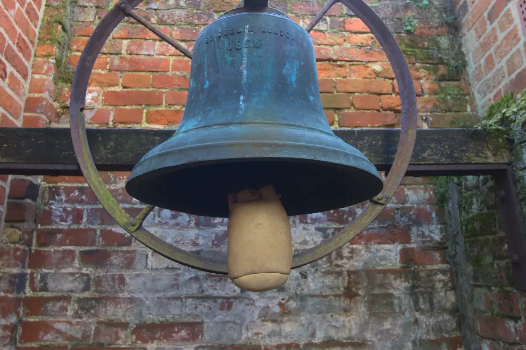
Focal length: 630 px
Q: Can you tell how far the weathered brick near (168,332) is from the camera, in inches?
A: approximately 76.7 in
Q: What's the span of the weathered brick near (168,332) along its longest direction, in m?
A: approximately 0.215 m
